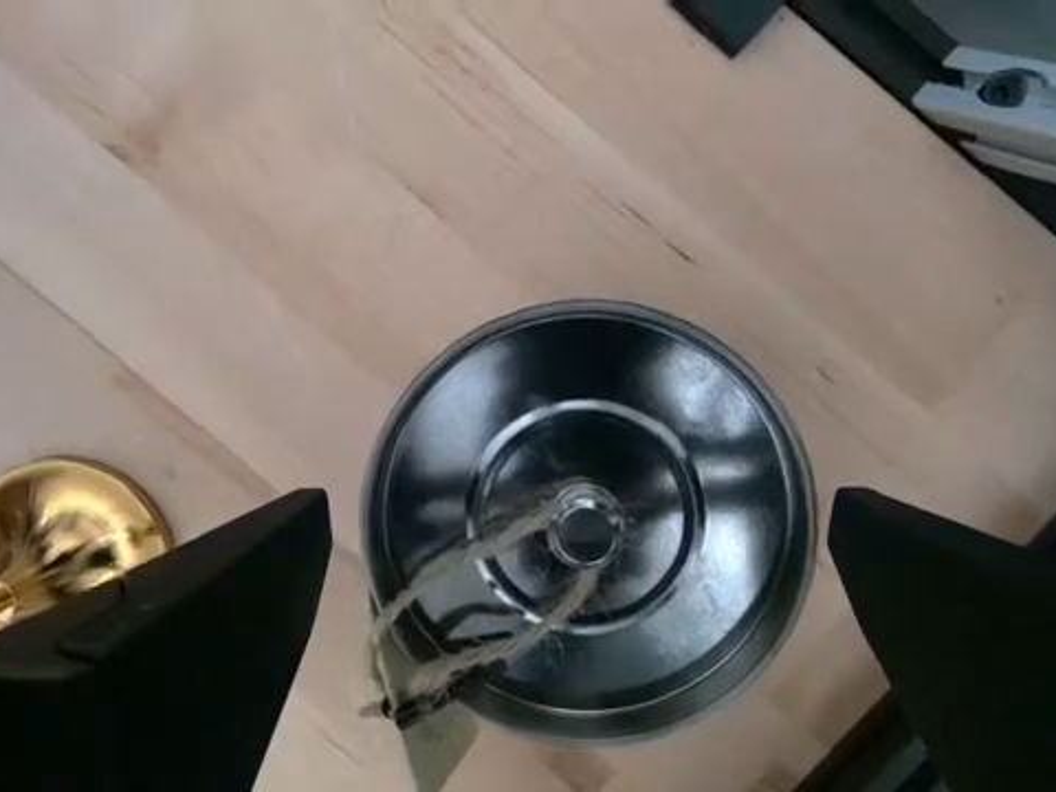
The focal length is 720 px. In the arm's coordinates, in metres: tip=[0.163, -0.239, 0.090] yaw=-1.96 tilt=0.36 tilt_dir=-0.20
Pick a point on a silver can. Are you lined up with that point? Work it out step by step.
Silver can: pixel (584, 518)
Where the gripper would land: (587, 515)
Error right in the picture ~ -0.001 m
Error up in the picture ~ 0.000 m
Picture right, in the arm's axes = (cos(yaw), sin(yaw)) = (cos(-1.96), sin(-1.96)) = (-0.379, -0.925)
Picture up, in the arm's axes = (-sin(yaw), cos(yaw)) = (0.925, -0.379)
Move = error right * picture right + error up * picture up = -0.001 * (-0.379, -0.925) + 0.000 * (0.925, -0.379) = (0.000, 0.001) m
Target = tip + move = (0.163, -0.239) + (0.000, 0.001) = (0.163, -0.238) m
Length of the move = sqrt(0.000**2 + 0.001**2) = 0.001 m
Lined up (within 0.02 m)? 0.001 < 0.02, so yes
